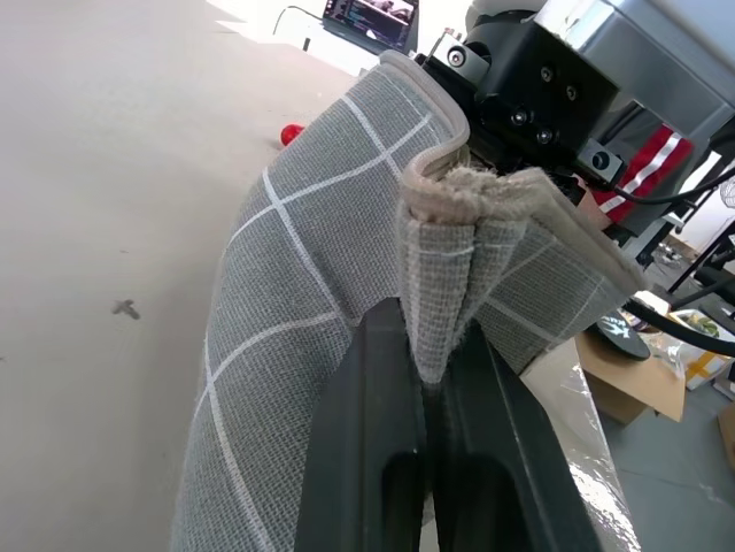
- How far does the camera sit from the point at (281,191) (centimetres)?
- about 12.4 cm
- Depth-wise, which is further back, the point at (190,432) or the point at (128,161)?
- the point at (128,161)
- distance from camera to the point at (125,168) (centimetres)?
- about 19.5 cm
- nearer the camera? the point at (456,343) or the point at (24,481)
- the point at (456,343)
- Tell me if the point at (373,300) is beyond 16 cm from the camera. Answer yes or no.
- no
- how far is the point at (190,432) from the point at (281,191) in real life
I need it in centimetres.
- about 6.5 cm
